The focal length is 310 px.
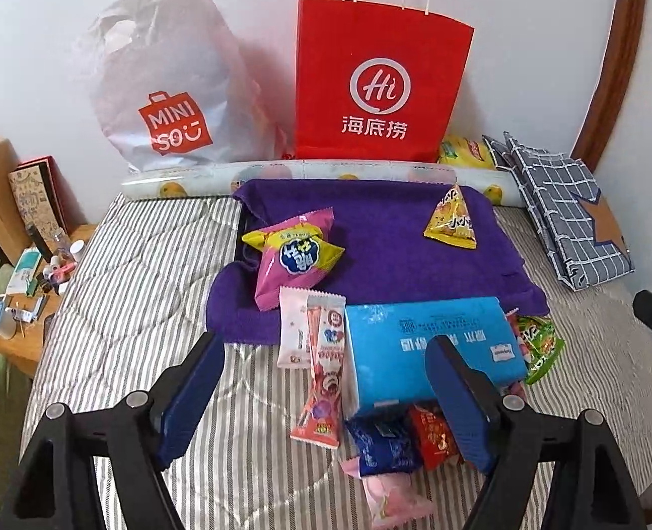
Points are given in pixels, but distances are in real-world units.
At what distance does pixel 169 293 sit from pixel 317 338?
7.41 inches

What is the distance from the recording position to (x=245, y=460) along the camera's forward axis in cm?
20.8

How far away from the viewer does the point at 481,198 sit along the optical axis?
16.55 inches

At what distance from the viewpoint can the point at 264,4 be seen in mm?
348

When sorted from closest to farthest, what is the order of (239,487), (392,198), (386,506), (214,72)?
(386,506) → (239,487) → (214,72) → (392,198)

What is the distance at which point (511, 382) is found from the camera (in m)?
0.221

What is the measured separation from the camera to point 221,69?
30.6cm

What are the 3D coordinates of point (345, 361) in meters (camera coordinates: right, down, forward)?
(0.015, 0.077, 0.238)

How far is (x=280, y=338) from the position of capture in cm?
27.4

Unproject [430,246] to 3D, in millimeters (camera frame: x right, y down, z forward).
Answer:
(134, -24, 382)

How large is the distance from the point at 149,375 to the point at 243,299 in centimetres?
12.0

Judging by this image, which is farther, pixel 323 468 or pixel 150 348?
pixel 150 348

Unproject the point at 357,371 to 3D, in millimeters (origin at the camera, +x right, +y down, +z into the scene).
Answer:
(23, 77, 214)

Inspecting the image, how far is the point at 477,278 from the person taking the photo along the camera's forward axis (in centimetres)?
35.1

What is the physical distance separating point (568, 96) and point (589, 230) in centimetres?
32.9

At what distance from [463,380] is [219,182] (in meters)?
0.392

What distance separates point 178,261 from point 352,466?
288 mm

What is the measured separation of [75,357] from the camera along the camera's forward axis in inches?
9.39

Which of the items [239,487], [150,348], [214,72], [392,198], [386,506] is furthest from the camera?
[392,198]

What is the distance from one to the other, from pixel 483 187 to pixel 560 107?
36.6 cm

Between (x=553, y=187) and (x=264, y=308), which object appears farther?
(x=553, y=187)

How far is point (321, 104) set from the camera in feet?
1.276

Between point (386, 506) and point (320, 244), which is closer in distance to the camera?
point (386, 506)
